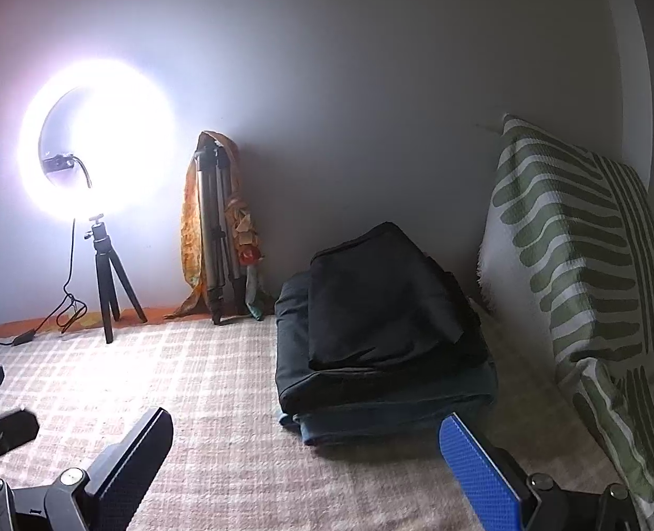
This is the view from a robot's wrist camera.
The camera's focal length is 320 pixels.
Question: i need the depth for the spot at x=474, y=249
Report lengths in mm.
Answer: 697

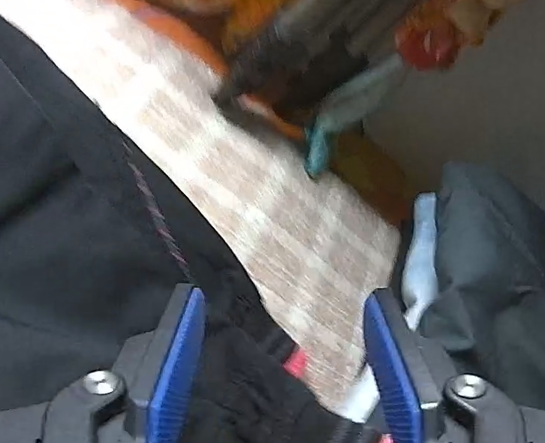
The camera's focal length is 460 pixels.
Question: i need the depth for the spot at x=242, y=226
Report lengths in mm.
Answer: 236

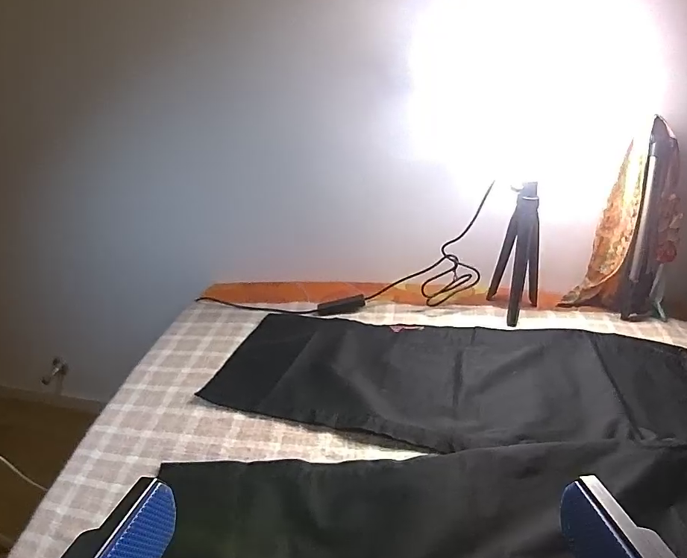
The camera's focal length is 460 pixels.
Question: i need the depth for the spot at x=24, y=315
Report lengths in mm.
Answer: 885

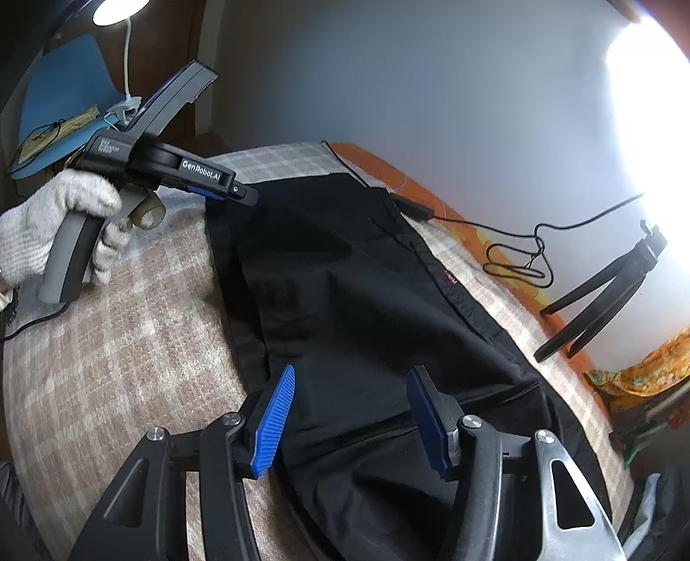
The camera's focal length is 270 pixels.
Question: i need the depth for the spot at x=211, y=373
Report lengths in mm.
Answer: 159

